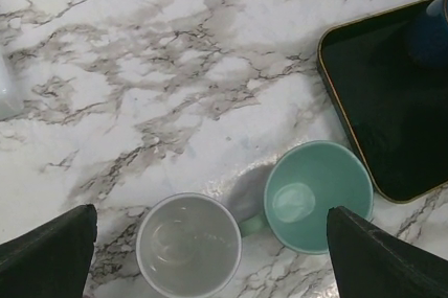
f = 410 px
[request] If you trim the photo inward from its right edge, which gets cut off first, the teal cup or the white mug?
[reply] the teal cup
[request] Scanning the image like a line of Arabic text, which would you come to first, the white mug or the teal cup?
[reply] the teal cup
